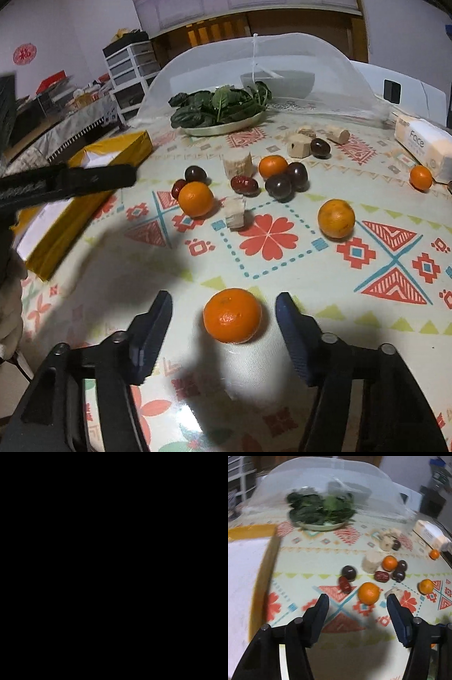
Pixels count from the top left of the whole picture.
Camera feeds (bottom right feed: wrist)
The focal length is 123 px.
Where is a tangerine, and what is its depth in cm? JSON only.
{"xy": [368, 592], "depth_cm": 17.7}
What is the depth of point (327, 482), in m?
0.435
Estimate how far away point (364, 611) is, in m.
0.185
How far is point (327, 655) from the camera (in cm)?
12.5
